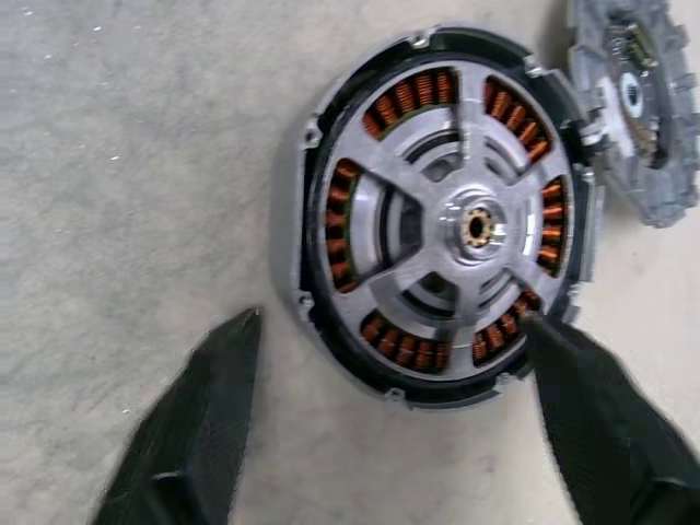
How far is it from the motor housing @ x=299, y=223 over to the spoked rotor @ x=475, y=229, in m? 0.043m
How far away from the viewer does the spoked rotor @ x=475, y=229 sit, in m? 0.104m
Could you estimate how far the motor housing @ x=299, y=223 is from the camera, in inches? 3.7in
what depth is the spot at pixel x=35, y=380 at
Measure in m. 0.086m
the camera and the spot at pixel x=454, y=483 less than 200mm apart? Yes
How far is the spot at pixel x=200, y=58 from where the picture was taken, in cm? 9.5cm
